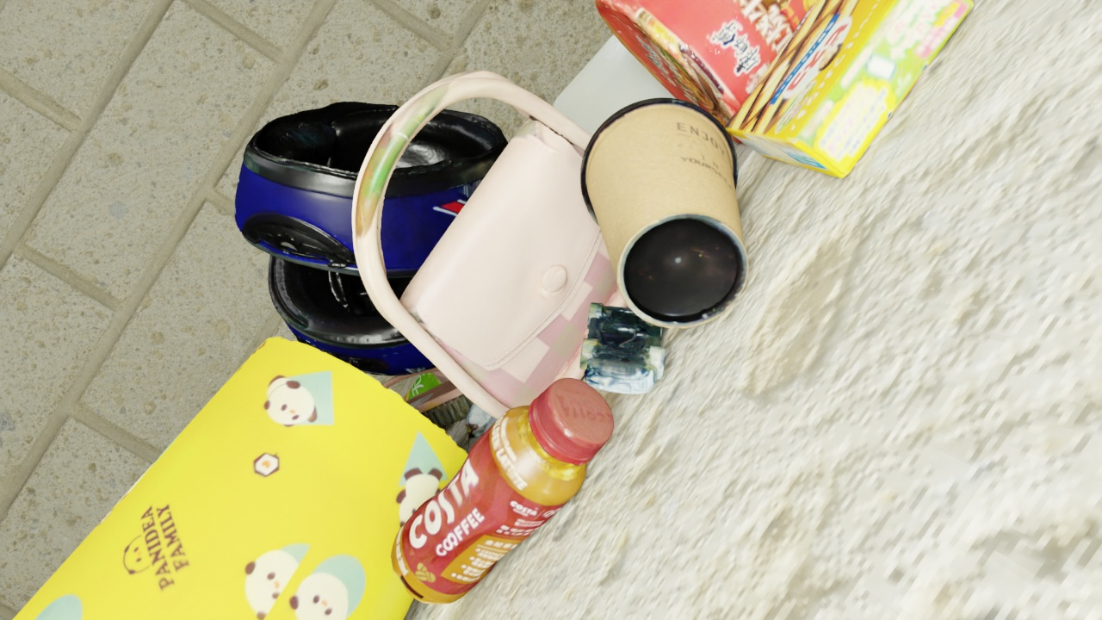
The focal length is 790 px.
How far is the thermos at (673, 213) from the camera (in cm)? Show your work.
Edge pixels: (666, 98), (666, 327)
Physical size across the line of sight ≈ 12.3 cm
Size in the image = 327 - 98 = 229 px
Depth = focal length * physical size / size in the image = 790 * 12.3 / 229 = 42.4 cm
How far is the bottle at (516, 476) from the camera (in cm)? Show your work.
Edge pixels: (406, 587), (600, 394)
Physical size across the line of sight ≈ 15.2 cm
Size in the image = sqrt((600 - 406)^2 + (587 - 394)^2) = 274 px
Depth = focal length * physical size / size in the image = 790 * 15.2 / 274 = 43.8 cm
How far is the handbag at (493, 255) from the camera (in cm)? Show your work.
Edge pixels: (487, 71), (489, 413)
Physical size across the line of sight ≈ 21.2 cm
Size in the image = sqrt((489 - 487)^2 + (413 - 71)^2) = 342 px
Depth = focal length * physical size / size in the image = 790 * 21.2 / 342 = 49.0 cm
